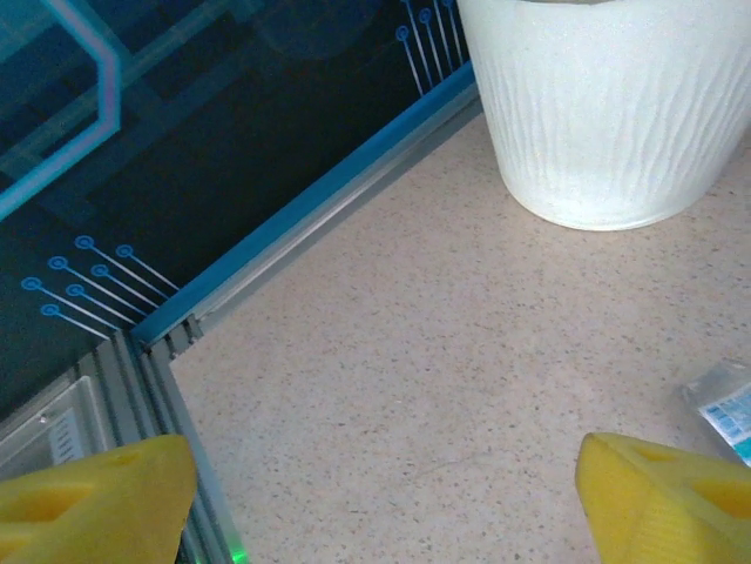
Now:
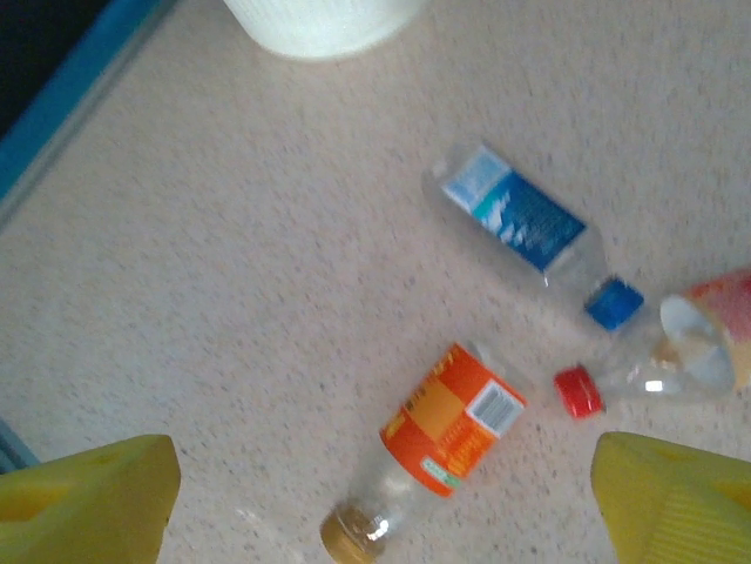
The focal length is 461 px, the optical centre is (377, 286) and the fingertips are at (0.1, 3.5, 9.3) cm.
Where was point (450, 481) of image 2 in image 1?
out of view
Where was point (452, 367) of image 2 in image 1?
out of view
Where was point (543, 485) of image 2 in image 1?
out of view
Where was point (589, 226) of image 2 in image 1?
out of view
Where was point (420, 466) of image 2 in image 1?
out of view
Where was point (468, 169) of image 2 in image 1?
[733, 398]
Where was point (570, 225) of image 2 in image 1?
out of view
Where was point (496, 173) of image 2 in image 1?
out of view
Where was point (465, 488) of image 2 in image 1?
out of view
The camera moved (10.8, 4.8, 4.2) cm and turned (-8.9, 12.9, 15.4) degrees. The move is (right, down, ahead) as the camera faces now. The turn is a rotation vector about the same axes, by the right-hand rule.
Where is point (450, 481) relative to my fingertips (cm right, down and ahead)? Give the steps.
In image 1: out of view, so can't triangulate
Depth ~ 26.2 cm
Right of the camera = (x - centre x) * depth / focal length = (450 - 377) * 26.2 / 461 = 4.1 cm
Down from the camera = (y - centre y) * depth / focal length = (481 - 286) * 26.2 / 461 = 11.1 cm
From the fingertips = (right, down, depth) - fingertips = (4.1, 11.1, 26.2) - (0.1, 3.5, 9.3) = (4.0, 7.6, 16.9) cm
Between the fingers? no
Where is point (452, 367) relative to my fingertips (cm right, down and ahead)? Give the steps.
In image 1: out of view, so can't triangulate
Depth ~ 27.1 cm
Right of the camera = (x - centre x) * depth / focal length = (452 - 377) * 27.1 / 461 = 4.4 cm
Down from the camera = (y - centre y) * depth / focal length = (367 - 286) * 27.1 / 461 = 4.8 cm
From the fingertips = (right, down, depth) - fingertips = (4.4, 4.8, 27.1) - (0.1, 3.5, 9.3) = (4.3, 1.3, 17.8) cm
Between the fingers? no
